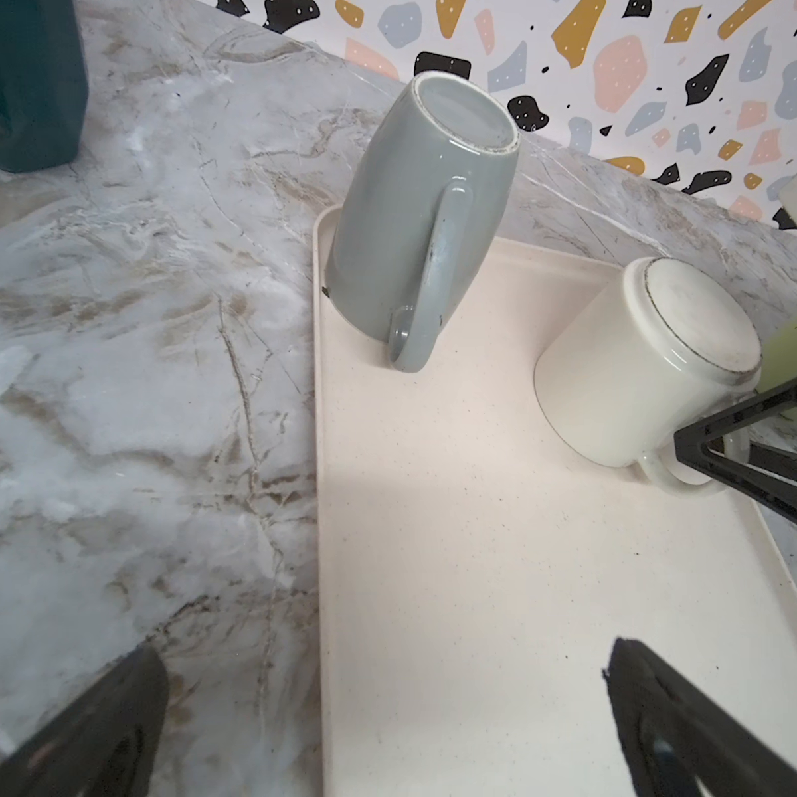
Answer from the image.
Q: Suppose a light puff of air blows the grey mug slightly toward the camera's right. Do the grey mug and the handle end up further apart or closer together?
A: closer together
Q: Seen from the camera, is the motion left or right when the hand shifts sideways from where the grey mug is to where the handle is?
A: right
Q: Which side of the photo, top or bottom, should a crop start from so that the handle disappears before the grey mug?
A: bottom
